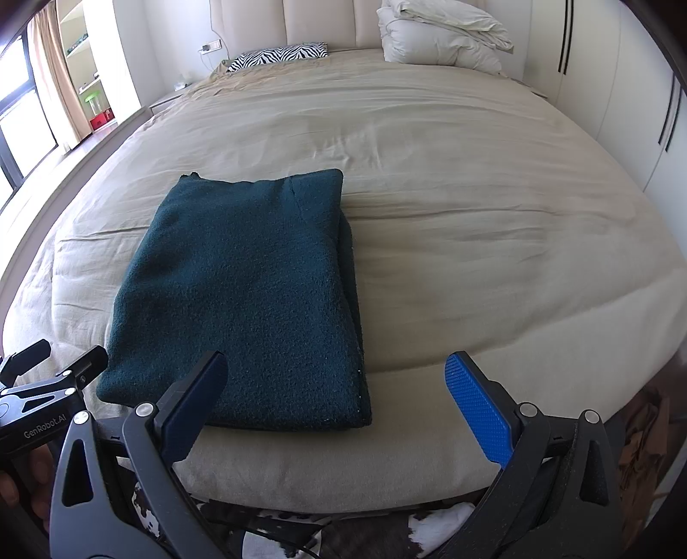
Give me the depth of the spot at pixel (515, 334). Use a full sentence. Answer: Relative to the camera, the spot at pixel (515, 334) sits at a depth of 7.7 in.
Let me know the depth of the spot at pixel (408, 392). Use a full sentence. Answer: Along the camera's viewing axis, the spot at pixel (408, 392) is 7.0 in out.
How far are the spot at pixel (379, 241) and the spot at pixel (399, 356) from each other? Use a full sentence. Answer: The 3D distance between the spot at pixel (379, 241) and the spot at pixel (399, 356) comes to 4.7 in.
How far off is the spot at pixel (379, 241) from whoever took this picture? Use a full sentence. Answer: The z-distance from the camera to the spot at pixel (379, 241) is 10.5 in.
The spot at pixel (131, 183) from the spot at pixel (408, 392), distance? Use a full sentence. Answer: The vector from the spot at pixel (131, 183) to the spot at pixel (408, 392) has a length of 23.8 in.
Tell which is farther away: the spot at pixel (399, 356) or the spot at pixel (433, 73). Use a full sentence. Answer: Between the spot at pixel (399, 356) and the spot at pixel (433, 73), the more distant from the lens is the spot at pixel (433, 73).
What distance separates the spot at pixel (483, 290) from the camera? Use a full sentence. Answer: From the viewpoint of this photo, the spot at pixel (483, 290) is 8.9 in away.
Please compute the straight-line distance between the spot at pixel (515, 334) and the spot at pixel (483, 290). Use a full sentence. Answer: The real-world distance between the spot at pixel (515, 334) and the spot at pixel (483, 290) is approximately 2.1 in.
